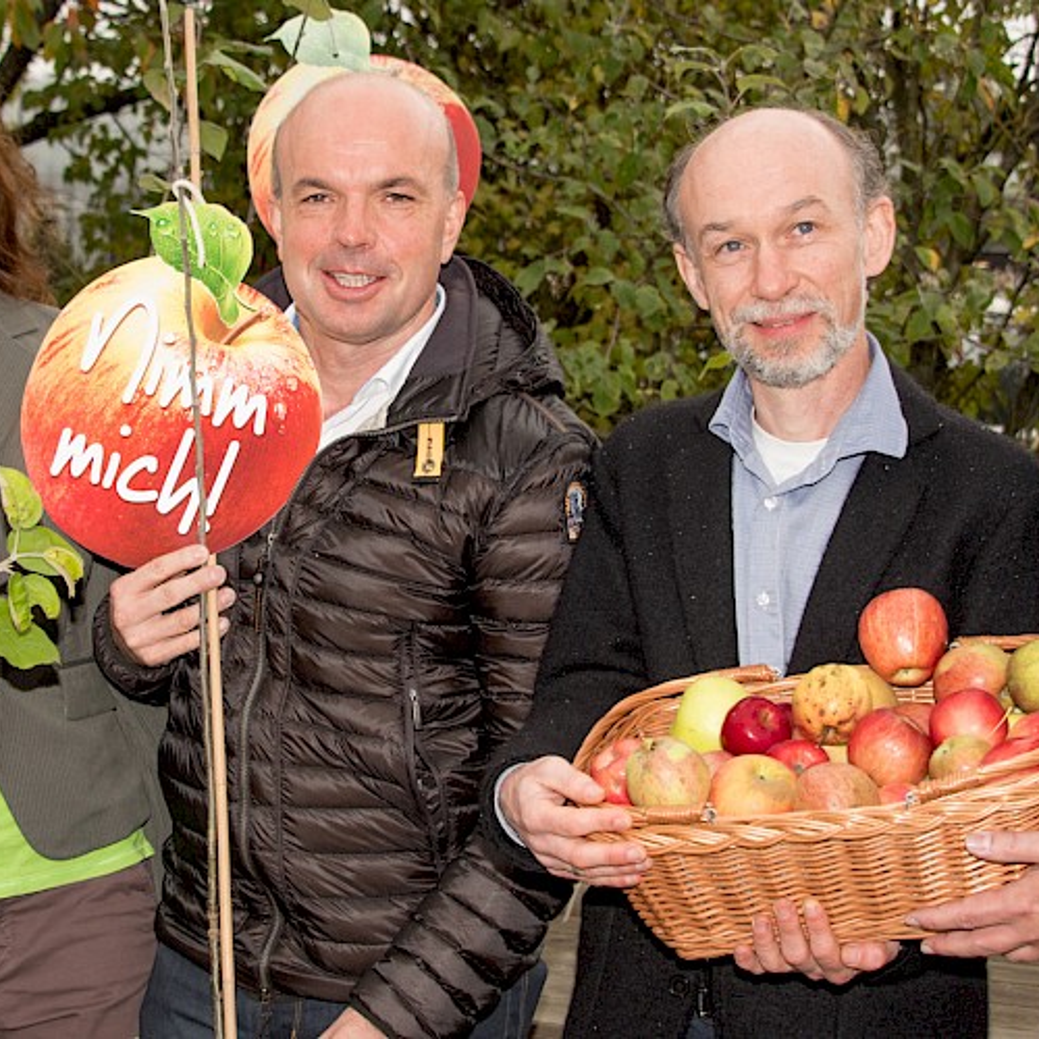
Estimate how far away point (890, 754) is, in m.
2.082
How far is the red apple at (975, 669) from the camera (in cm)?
215.6
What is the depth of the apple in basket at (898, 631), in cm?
219.3
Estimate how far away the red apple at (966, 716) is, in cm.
208.4
